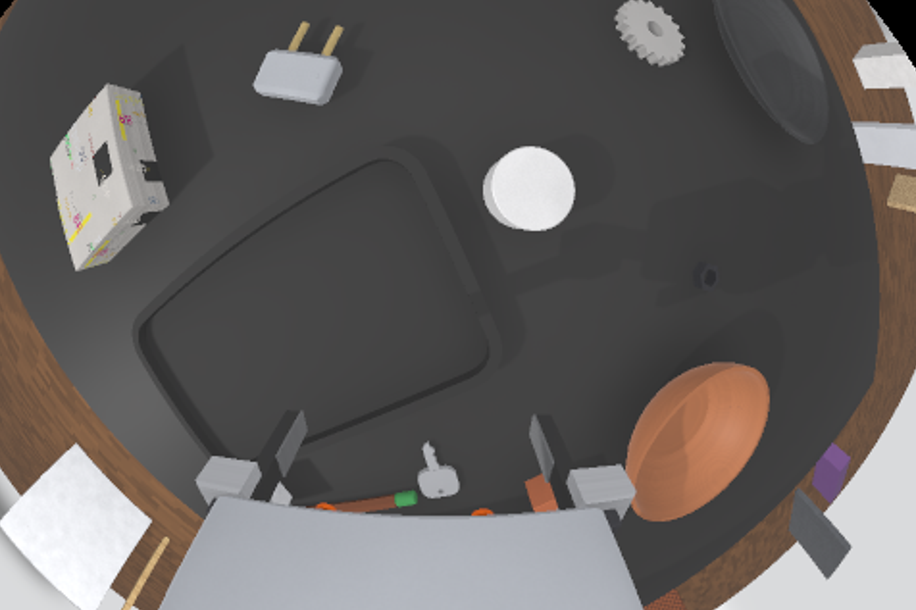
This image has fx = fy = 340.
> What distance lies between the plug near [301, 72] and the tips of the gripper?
It's 6.4 inches.
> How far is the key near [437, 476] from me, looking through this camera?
Its depth is about 8.1 inches.
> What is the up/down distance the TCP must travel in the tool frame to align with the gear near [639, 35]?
Shift 7.2 inches up to line up.
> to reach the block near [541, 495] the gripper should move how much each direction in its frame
Move the gripper 2.9 inches to the right, 3.6 inches down and 1.7 inches forward.
